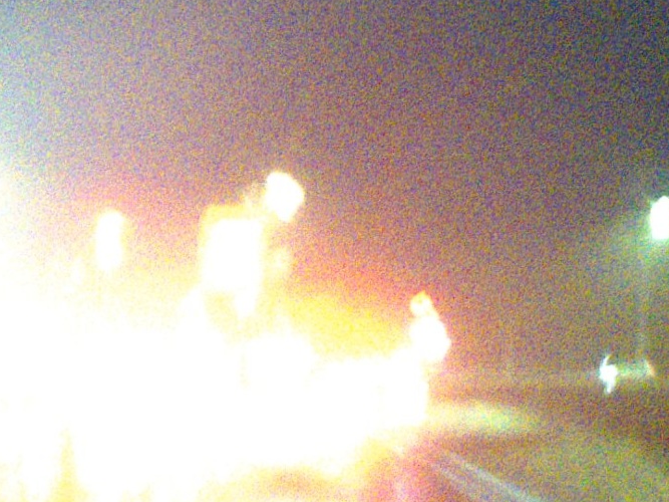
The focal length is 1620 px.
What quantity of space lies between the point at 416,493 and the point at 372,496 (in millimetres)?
643

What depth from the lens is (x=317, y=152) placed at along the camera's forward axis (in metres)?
68.1

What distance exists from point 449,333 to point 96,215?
1569 centimetres

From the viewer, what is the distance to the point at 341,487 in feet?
54.3

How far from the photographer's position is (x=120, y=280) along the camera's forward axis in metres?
67.4

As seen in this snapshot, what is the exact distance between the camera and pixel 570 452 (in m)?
23.5

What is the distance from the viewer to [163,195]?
67684 millimetres

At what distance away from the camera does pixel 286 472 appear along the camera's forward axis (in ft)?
53.9

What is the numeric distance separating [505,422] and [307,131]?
37.4 m

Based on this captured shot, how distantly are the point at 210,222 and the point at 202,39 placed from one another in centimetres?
714

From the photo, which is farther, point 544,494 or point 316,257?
point 316,257

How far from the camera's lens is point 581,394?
71.8 meters

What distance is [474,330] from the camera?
69705 millimetres

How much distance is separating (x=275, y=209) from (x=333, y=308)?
4.62 meters

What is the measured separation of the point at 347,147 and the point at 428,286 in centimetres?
684

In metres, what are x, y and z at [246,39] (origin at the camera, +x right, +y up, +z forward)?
(-3.62, 8.30, 67.74)

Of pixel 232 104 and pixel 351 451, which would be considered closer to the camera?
pixel 351 451

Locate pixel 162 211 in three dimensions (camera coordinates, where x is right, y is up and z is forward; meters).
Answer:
(-7.10, 1.53, 67.75)

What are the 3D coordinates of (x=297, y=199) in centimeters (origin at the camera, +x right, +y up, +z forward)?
(-154, 206, 6815)

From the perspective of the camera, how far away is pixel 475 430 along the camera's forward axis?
101 feet

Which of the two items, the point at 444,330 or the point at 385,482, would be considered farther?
the point at 444,330
